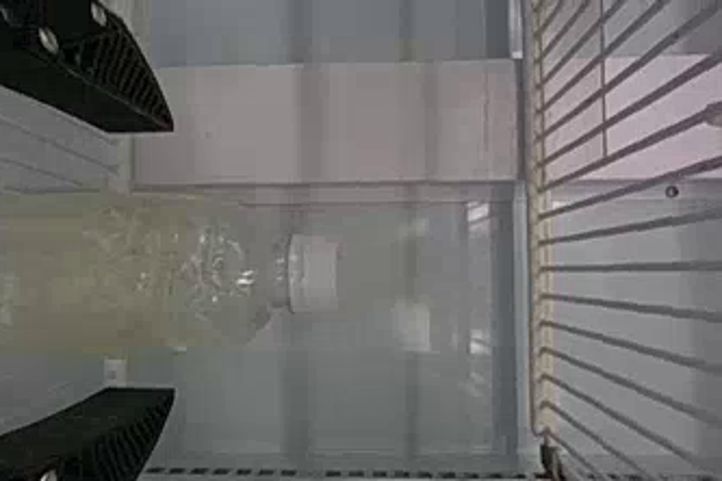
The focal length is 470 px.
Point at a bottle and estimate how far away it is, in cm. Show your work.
Position in the image: (105, 274)
Endpoints: (143, 348), (147, 199)
Span in the image = √((147 − 143)² + (348 − 199)²) = 149 px
Physical span ≈ 5.3 cm
Distance from the camera = focal length × physical span ÷ span in the image = 470 × 5.3 ÷ 149 = 16.7 cm
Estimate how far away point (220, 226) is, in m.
0.162
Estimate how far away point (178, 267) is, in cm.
15.8
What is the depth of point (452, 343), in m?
0.333
